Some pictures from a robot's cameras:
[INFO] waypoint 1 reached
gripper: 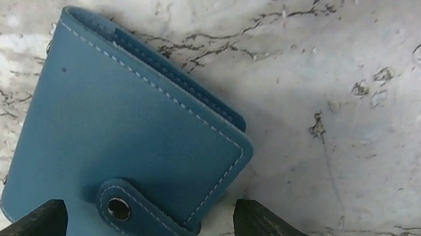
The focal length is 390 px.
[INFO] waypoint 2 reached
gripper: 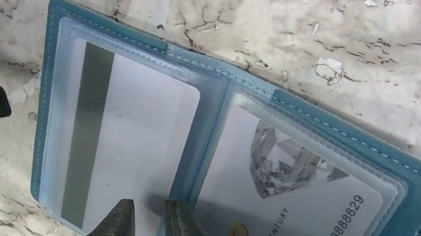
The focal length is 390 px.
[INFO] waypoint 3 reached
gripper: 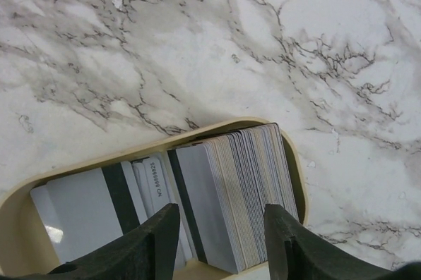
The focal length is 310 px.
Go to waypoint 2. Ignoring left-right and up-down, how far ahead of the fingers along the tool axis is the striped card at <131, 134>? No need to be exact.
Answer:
2 cm
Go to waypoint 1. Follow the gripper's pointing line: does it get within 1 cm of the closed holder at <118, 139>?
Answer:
no
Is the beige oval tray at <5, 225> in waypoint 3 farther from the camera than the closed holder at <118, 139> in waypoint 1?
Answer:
yes
